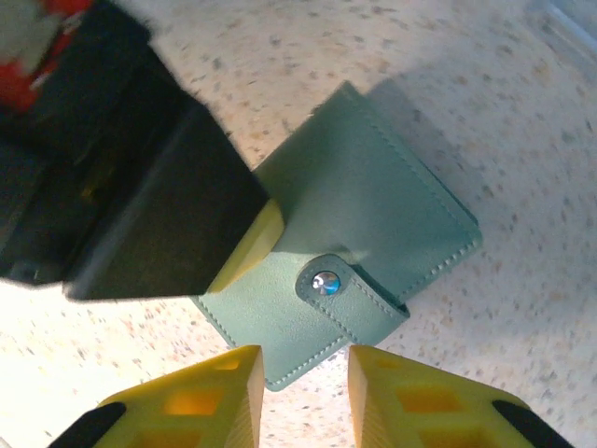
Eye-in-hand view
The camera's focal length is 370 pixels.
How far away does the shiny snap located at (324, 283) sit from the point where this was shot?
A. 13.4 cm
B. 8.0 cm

A.

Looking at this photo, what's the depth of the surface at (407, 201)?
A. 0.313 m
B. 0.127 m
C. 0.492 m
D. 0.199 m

B.

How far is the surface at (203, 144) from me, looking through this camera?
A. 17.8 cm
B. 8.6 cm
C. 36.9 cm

B.

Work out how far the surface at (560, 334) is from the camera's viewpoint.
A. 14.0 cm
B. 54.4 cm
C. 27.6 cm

A.

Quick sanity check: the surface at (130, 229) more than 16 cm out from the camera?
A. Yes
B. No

B.

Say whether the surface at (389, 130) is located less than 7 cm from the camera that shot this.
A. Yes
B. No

B.

